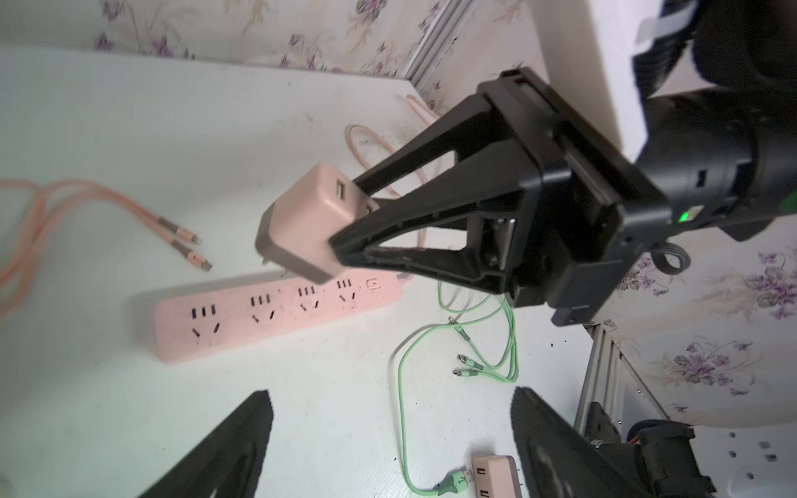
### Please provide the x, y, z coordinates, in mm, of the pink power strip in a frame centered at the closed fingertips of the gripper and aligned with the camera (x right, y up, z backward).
(-149, -8, -131)

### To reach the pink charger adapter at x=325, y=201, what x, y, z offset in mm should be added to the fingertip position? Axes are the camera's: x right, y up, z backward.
(-28, 67, -19)

